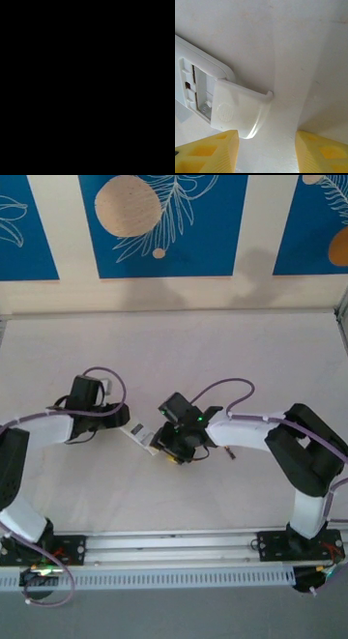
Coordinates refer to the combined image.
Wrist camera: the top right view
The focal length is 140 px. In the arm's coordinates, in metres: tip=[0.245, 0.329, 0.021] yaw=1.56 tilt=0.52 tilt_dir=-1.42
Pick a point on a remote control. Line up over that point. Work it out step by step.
Remote control: at (176, 68)
Spot straight below the gripper: (273, 128)
Offset right in the picture ≈ -0.061 m
Offset up in the picture ≈ 0.040 m
Picture right, in the arm's axes = (cos(yaw), sin(yaw)) = (cos(1.56), sin(1.56)) = (0.011, 1.000)
Picture up, in the arm's axes = (-sin(yaw), cos(yaw)) = (-1.000, 0.011)
Move = offset right × picture right + offset up × picture up = -0.061 × (0.011, 1.000) + 0.040 × (-1.000, 0.011) = (-0.041, -0.061) m
Target = tip + move = (0.245, 0.329) + (-0.041, -0.061) = (0.204, 0.268) m
Length of the move = √((-0.041)² + (-0.061)²) = 0.073 m
Lined up already (within 0.02 m)? 0.073 ≥ 0.02, so no
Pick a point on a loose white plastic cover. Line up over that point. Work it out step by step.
Loose white plastic cover: at (237, 111)
Spot straight below the gripper: (273, 128)
Offset right in the picture ≈ -0.015 m
Offset up in the picture ≈ 0.022 m
Picture right, in the arm's axes = (cos(yaw), sin(yaw)) = (cos(1.56), sin(1.56)) = (0.011, 1.000)
Picture up, in the arm's axes = (-sin(yaw), cos(yaw)) = (-1.000, 0.011)
Move = offset right × picture right + offset up × picture up = -0.015 × (0.011, 1.000) + 0.022 × (-1.000, 0.011) = (-0.022, -0.015) m
Target = tip + move = (0.245, 0.329) + (-0.022, -0.015) = (0.223, 0.314) m
Length of the move = √((-0.022)² + (-0.015)²) = 0.027 m
Lined up already (within 0.02 m)? 0.027 ≥ 0.02, so no
